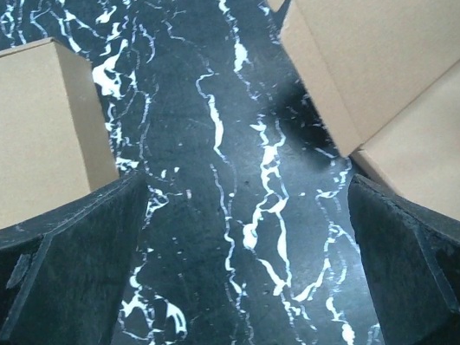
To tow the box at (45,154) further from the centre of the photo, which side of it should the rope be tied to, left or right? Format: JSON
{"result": "left"}
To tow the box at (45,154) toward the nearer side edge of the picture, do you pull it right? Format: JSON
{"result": "no"}
